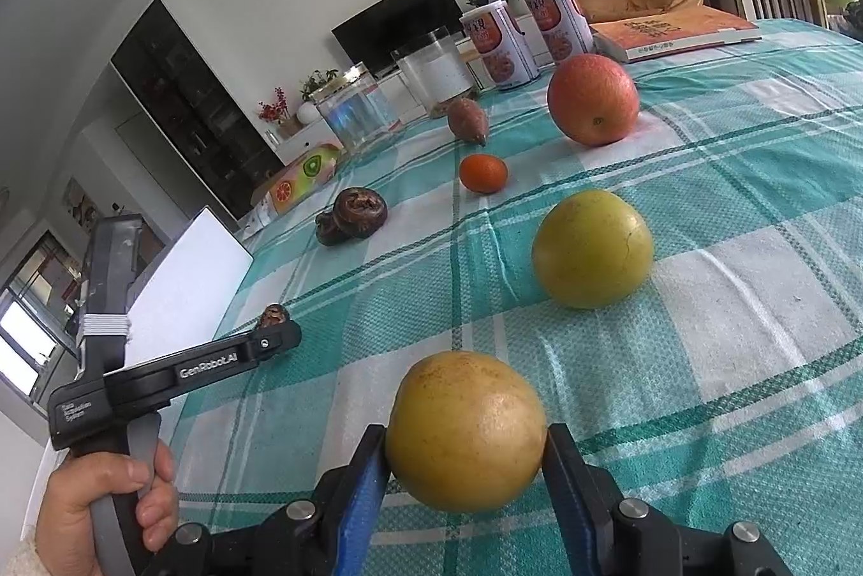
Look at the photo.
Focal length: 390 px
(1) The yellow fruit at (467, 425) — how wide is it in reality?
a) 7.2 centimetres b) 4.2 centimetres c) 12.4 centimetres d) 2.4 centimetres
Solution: b
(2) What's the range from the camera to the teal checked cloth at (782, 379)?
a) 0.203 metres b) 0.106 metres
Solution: b
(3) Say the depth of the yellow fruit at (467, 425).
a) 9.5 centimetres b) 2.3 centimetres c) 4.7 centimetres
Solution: a
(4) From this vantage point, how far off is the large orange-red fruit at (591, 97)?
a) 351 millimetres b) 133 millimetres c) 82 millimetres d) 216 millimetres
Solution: d
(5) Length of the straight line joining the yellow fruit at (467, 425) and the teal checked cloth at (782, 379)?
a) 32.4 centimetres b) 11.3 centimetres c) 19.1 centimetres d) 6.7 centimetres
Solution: b
